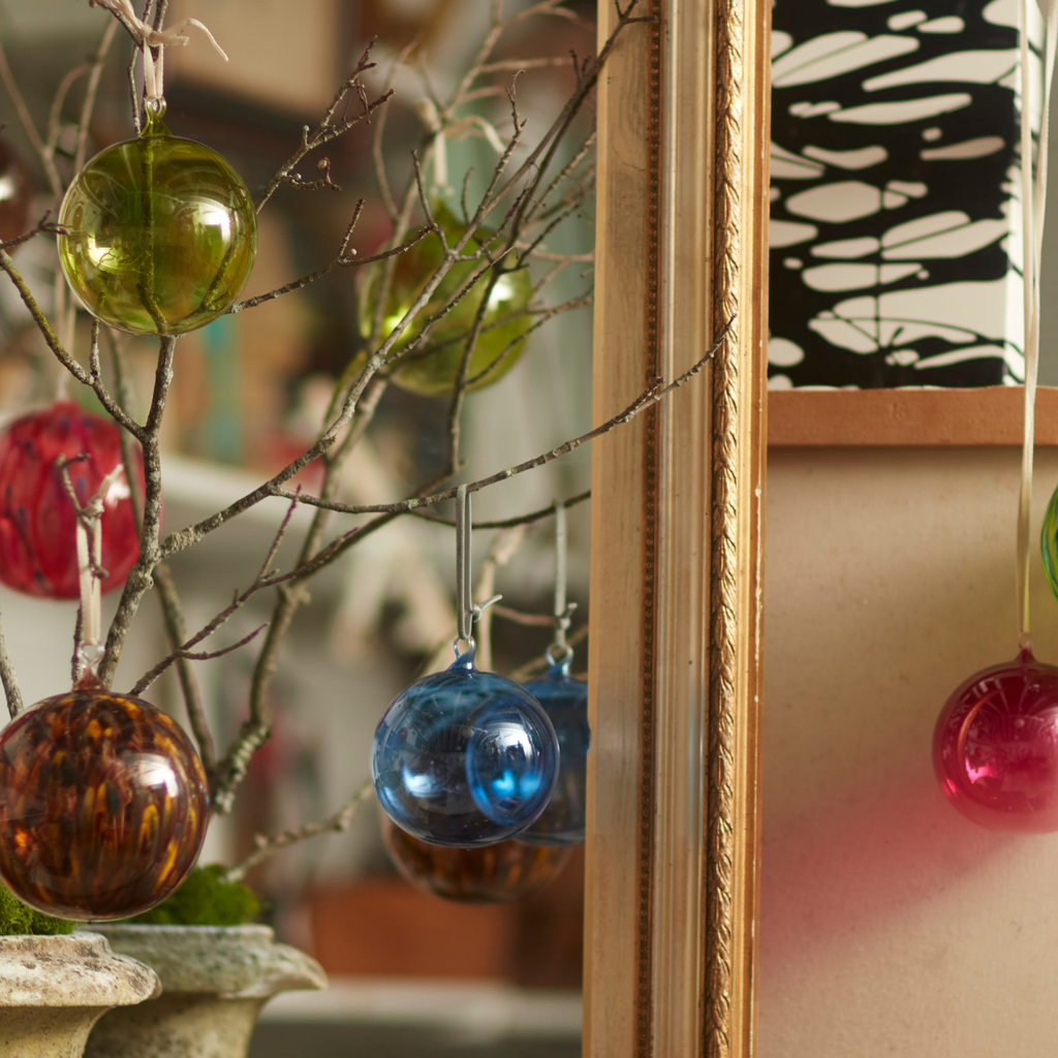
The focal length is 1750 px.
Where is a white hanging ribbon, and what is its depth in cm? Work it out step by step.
Pixel: (93, 569)
Opposite edges: (87, 666), (119, 464)
Span in the image = sqrt((119 - 87)^2 + (666 - 464)^2) = 205 px
True span: about 8.8 cm
Depth = focal length * true span / span in the image = 1750 * 8.8 / 205 = 75.1 cm
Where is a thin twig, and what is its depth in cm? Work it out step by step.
Pixel: (528, 465)
Opposite edges: (271, 493), (735, 318)
Span in the image = sqrt((735 - 271)^2 + (493 - 318)^2) = 496 px
True span: about 21.1 cm
Depth = focal length * true span / span in the image = 1750 * 21.1 / 496 = 74.4 cm
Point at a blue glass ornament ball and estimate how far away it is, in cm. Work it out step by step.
Pixel: (465, 756)
Opposite edges: (371, 778), (556, 738)
Span in the image = sqrt((556 - 371)^2 + (778 - 738)^2) = 189 px
True span: about 8.0 cm
Depth = focal length * true span / span in the image = 1750 * 8.0 / 189 = 74.1 cm
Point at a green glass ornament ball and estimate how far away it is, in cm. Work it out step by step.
Pixel: (158, 232)
Opposite edges: (151, 333), (162, 107)
Span in the image = sqrt((162 - 151)^2 + (333 - 107)^2) = 226 px
True span: about 8.8 cm
Depth = focal length * true span / span in the image = 1750 * 8.8 / 226 = 68.1 cm
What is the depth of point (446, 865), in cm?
85.8
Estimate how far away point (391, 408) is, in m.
0.952
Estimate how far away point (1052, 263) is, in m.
0.935
